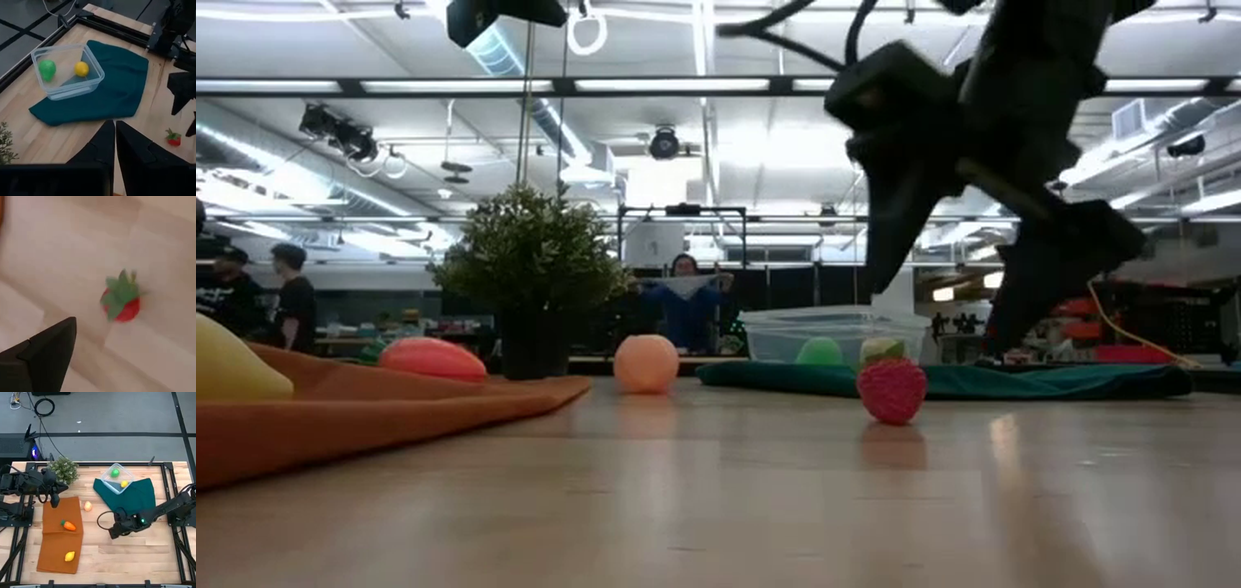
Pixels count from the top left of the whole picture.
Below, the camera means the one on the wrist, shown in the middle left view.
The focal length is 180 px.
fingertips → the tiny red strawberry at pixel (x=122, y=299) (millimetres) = 36
